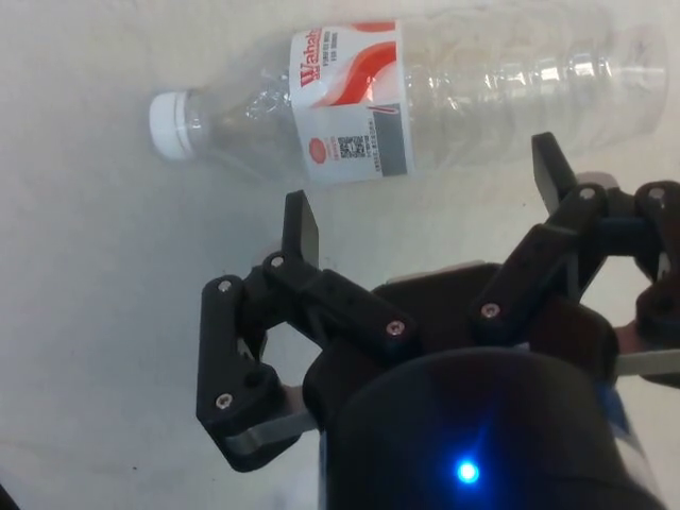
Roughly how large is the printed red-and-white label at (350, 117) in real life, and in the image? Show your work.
Physical span ≈ 6.6 cm
Endpoints: (342, 27), (356, 179)
Span in pixels = √((356 − 342)² + (179 − 27)²) = 153 px
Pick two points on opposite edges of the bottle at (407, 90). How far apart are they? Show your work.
Physical span ≈ 6.6 cm
Endpoints: (398, 21), (419, 174)
Span in pixels = √((419 − 398)² + (174 − 21)²) = 154 px
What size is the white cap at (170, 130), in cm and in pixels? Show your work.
Physical span ≈ 3.1 cm
Endpoints: (166, 92), (174, 159)
Span in pixels = √((174 − 166)² + (159 − 92)²) = 67 px
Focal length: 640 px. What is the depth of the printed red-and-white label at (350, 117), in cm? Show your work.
Distance from the camera = focal length × physical span / span in pixels = 640 × 6.6 / 153 = 27.6 cm
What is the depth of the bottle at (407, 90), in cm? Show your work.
Distance from the camera = focal length × physical span / span in pixels = 640 × 6.6 / 154 = 27.4 cm
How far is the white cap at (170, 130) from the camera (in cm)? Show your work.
Distance from the camera = focal length × physical span / span in pixels = 640 × 3.1 / 67 = 29.6 cm
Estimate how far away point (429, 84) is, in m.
0.266
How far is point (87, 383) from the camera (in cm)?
47.1
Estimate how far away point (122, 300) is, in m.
0.419
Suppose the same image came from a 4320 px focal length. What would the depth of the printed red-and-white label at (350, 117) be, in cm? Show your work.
Distance from the camera = focal length × physical span / span in pixels = 4320 × 6.6 / 153 = 186.4 cm
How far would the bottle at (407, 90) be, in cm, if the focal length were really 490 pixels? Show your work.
Distance from the camera = focal length × physical span / span in pixels = 490 × 6.6 / 154 = 21.0 cm
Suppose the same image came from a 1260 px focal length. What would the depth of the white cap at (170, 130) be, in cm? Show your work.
Distance from the camera = focal length × physical span / span in pixels = 1260 × 3.1 / 67 = 58.3 cm
